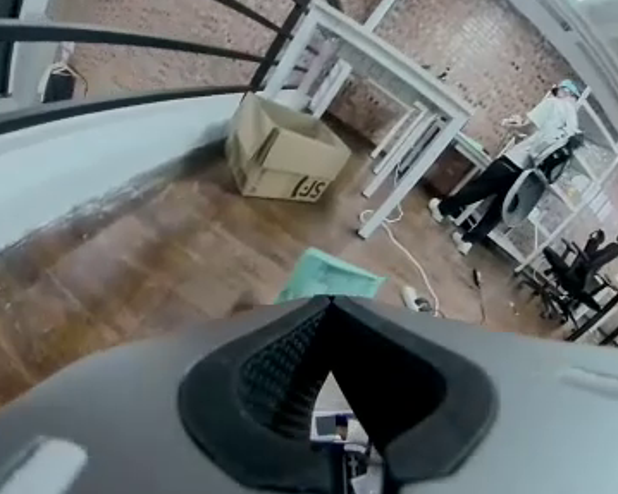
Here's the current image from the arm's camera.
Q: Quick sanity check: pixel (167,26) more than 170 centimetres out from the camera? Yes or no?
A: Yes.
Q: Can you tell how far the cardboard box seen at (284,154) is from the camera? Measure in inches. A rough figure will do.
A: 35 inches.
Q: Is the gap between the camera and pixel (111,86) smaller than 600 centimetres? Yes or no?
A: Yes.
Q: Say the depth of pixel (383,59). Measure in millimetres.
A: 772 millimetres.
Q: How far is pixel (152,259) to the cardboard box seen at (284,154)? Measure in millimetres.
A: 544 millimetres.
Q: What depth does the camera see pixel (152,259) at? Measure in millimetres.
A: 628 millimetres.
